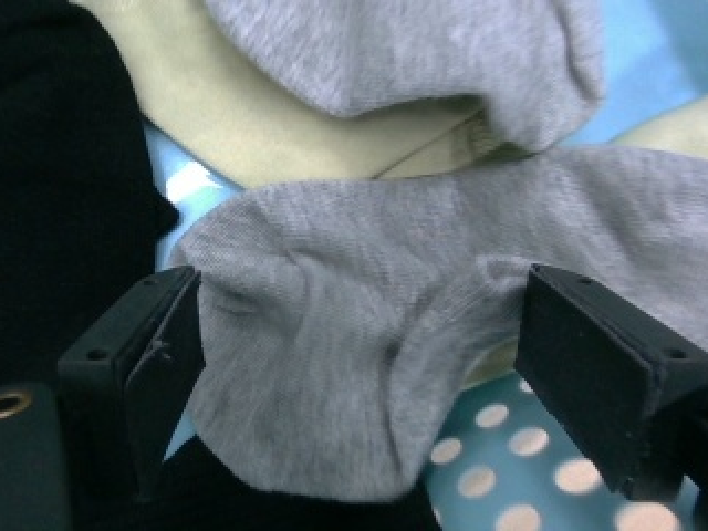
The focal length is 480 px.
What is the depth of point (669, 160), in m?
0.112
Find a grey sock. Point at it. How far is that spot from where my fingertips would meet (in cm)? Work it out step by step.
Where the fingertips would meet: at (355, 297), depth ≈ 11.4 cm
Grey sock: at (363, 56), depth ≈ 10.5 cm
Ahead = object depth − fingertip depth = 10.5 − 11.4 = -0.9 cm
Right of the fingertips ≈ 0.1 cm
Down from the fingertips ≈ -5.4 cm
Distance = √(ahead² + right² + down²) = √((-0.9)² + 0.1² + (-5.4)²) = 5.5 cm
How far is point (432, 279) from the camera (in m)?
0.106
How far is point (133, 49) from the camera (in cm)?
12.3
